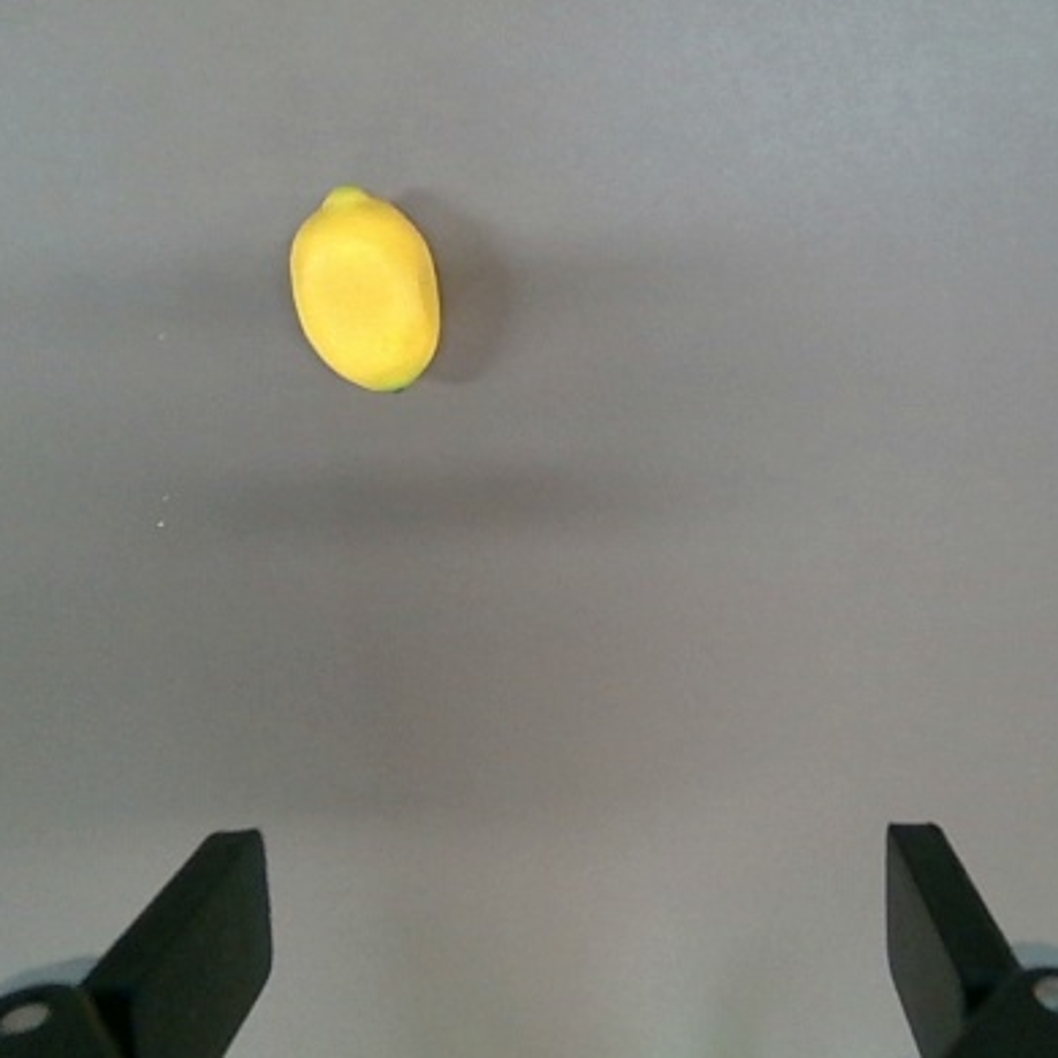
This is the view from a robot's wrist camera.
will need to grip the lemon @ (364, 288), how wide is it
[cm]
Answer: Looks like 6.1 centimeters.
